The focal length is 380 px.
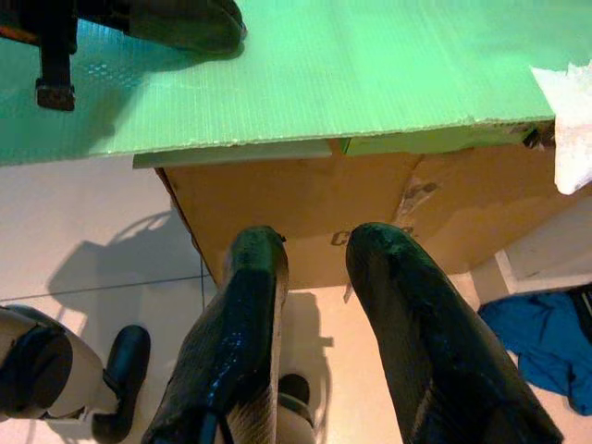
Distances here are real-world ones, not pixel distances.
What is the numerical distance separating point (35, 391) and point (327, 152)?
0.346m

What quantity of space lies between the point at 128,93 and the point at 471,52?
0.191m

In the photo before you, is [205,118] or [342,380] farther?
[342,380]

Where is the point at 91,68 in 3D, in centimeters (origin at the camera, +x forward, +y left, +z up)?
(18.3, 10.2, 7.6)

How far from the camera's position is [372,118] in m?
0.184

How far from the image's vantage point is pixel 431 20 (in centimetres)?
22.2

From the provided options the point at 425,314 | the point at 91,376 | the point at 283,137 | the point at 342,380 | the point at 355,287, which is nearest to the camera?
the point at 425,314

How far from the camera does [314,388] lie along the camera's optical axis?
0.654 metres

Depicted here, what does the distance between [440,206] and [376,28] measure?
0.825ft

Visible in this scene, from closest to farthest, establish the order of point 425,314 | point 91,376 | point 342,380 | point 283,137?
point 425,314, point 283,137, point 91,376, point 342,380

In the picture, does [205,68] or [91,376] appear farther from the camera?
[91,376]

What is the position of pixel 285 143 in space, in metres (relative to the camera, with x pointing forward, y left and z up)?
(0.202, 0.005, 0.042)

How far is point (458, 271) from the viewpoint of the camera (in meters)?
0.727

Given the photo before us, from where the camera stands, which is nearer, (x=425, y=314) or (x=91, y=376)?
(x=425, y=314)

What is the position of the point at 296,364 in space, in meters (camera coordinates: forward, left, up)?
(0.669, -0.003, -0.264)

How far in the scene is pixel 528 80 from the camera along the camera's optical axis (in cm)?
20.4

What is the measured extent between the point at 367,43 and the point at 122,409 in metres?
0.643

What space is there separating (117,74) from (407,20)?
0.552 ft

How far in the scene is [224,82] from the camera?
0.188 metres

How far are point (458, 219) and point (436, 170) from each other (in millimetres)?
145

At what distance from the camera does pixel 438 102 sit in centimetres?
19.2

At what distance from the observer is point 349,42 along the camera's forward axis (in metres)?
0.208

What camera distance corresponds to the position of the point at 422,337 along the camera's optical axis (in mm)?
61
